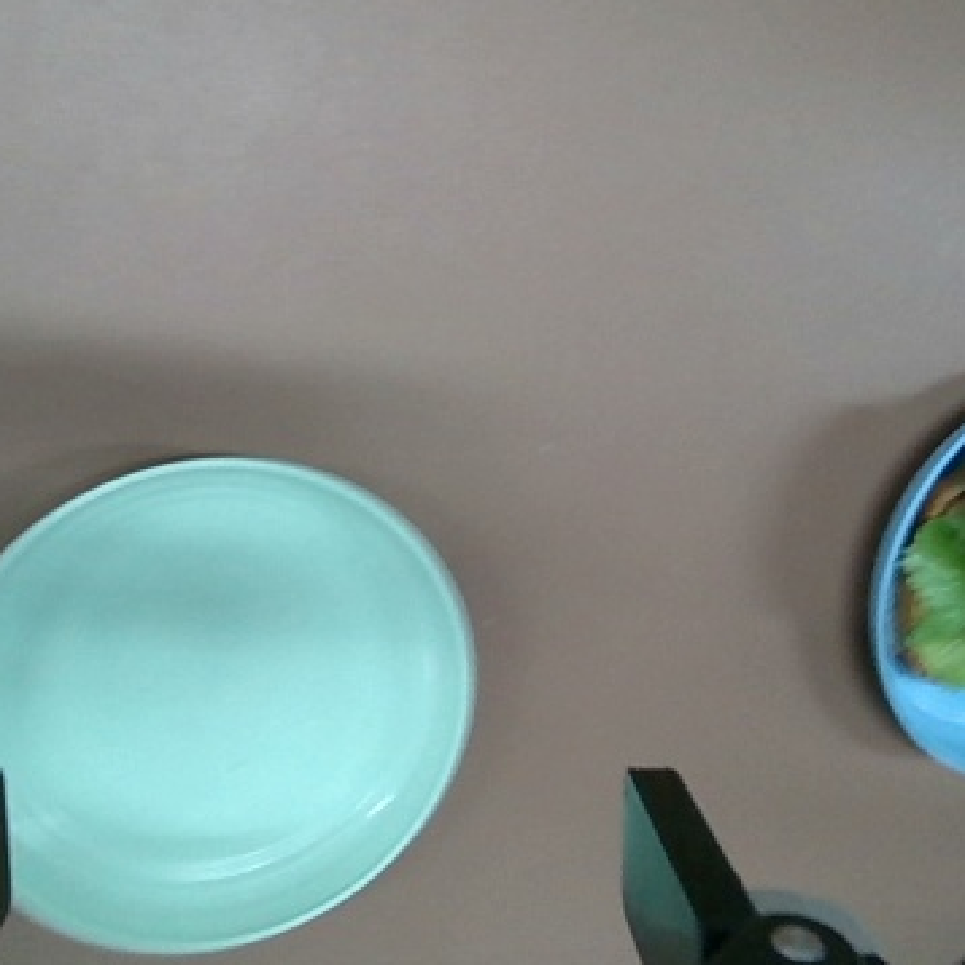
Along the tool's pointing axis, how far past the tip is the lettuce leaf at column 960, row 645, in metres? 0.301
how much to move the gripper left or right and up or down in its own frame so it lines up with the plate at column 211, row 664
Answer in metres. left by 0.058 / down by 0.065
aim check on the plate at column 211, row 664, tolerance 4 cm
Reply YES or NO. NO
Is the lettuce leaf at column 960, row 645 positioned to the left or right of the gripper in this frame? right
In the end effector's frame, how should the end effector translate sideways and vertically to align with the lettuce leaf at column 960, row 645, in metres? right by 0.271 / down by 0.078
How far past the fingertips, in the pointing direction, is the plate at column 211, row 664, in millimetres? 241
